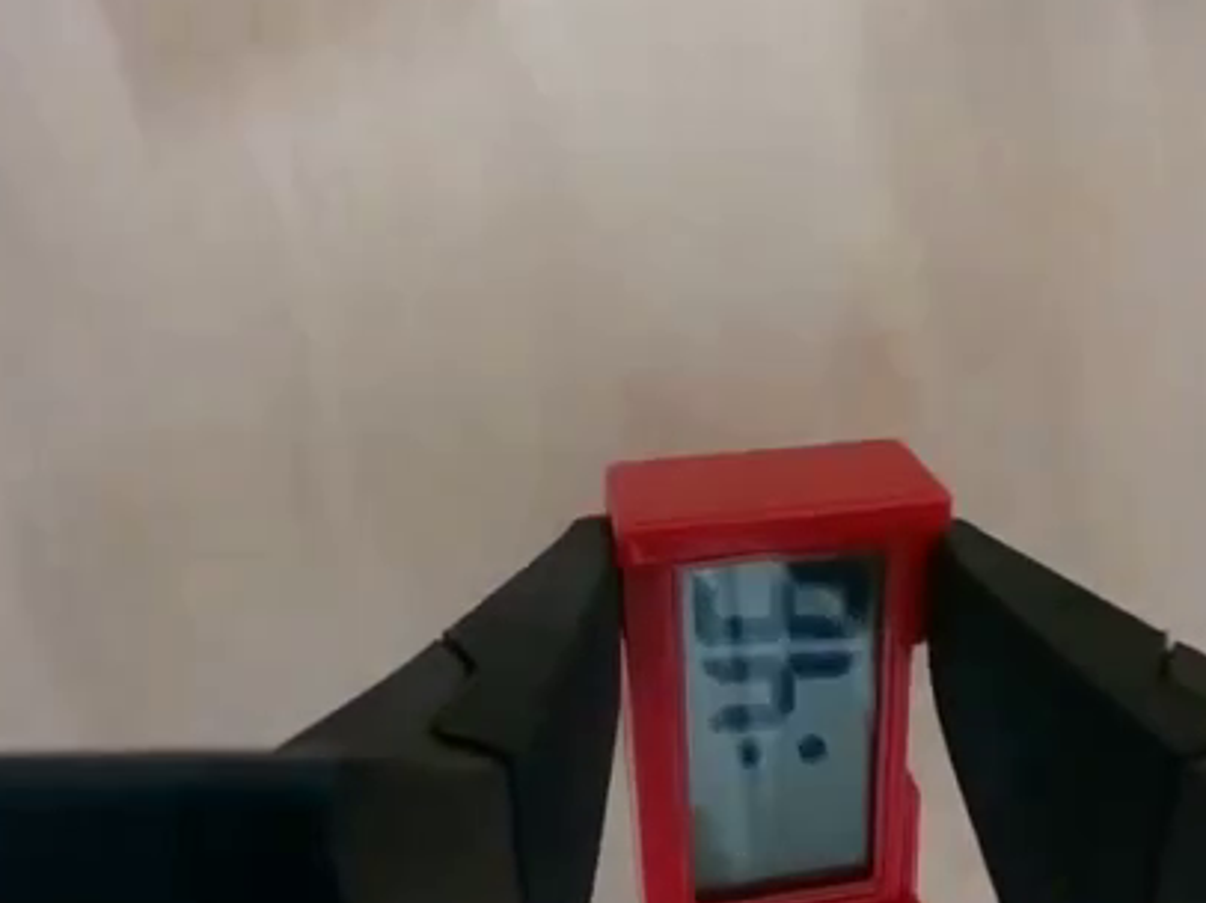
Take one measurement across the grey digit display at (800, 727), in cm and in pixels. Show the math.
Real size ≈ 2.0 cm
Edge pixels: (688, 731), (875, 726)
Apparent size = √((875 - 688)² + (731 - 726)²) = 187 px
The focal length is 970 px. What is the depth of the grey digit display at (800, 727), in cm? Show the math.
Distance from the camera = focal length × real size / apparent size = 970 × 2.0 / 187 = 10.4 cm
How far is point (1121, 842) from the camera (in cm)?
6.5
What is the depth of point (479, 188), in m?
0.13
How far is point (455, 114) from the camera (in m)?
0.13
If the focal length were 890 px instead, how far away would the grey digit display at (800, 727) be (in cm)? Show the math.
Distance from the camera = focal length × real size / apparent size = 890 × 2.0 / 187 = 9.5 cm
